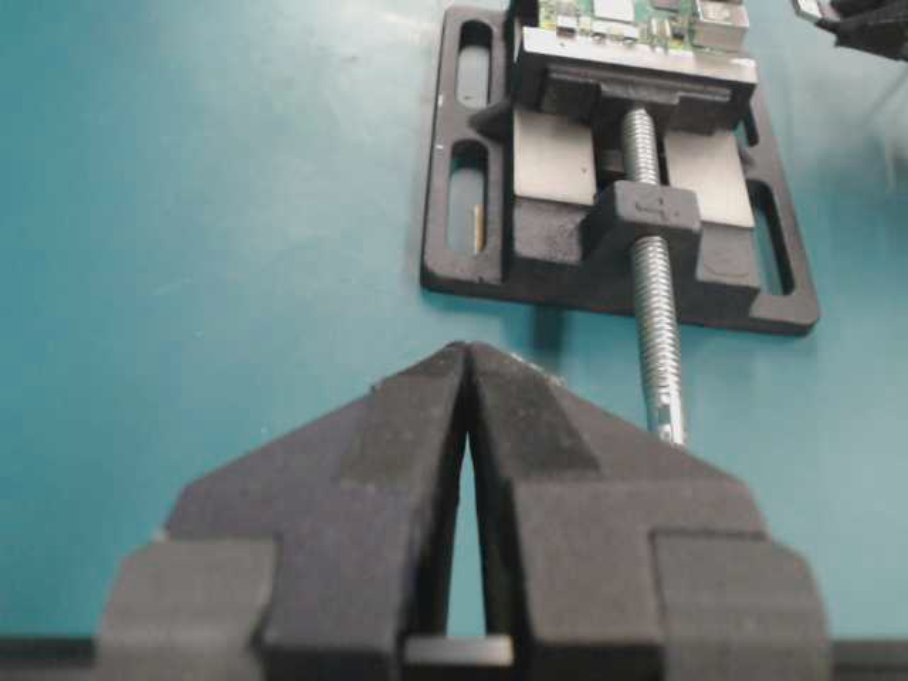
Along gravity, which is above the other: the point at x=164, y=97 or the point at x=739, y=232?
The point at x=739, y=232
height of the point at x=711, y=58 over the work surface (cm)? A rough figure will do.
6 centimetres
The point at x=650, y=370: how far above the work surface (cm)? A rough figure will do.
4 centimetres
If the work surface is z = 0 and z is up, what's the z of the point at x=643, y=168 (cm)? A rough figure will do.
4 centimetres
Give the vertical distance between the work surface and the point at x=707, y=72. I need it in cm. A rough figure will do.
6 centimetres
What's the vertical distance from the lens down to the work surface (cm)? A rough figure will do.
27 centimetres
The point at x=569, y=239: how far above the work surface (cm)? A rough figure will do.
3 centimetres
